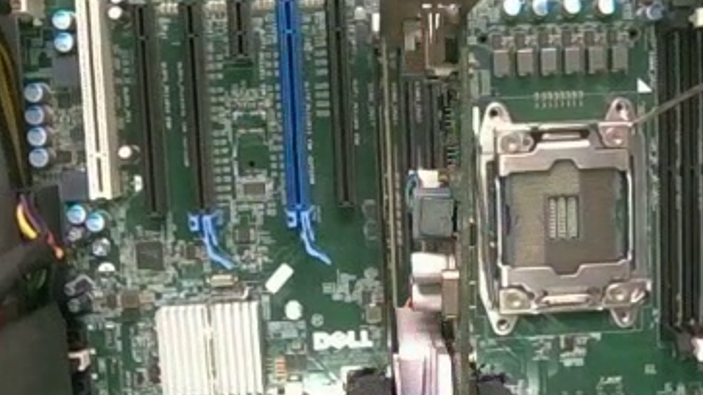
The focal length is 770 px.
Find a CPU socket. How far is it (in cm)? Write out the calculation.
Pixel: (560, 192)
Endpoints: (559, 124), (565, 310)
Span in pixels = sqrt((565 - 559)**2 + (310 - 124)**2) = 186 px
True span ~ 8.2 cm
Depth = focal length * true span / span in pixels = 770 * 8.2 / 186 = 33.9 cm
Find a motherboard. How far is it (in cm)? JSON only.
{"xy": [266, 179], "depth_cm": 33.1}
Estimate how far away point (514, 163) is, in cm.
33.1
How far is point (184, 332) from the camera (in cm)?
32.9
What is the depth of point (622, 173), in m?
0.336
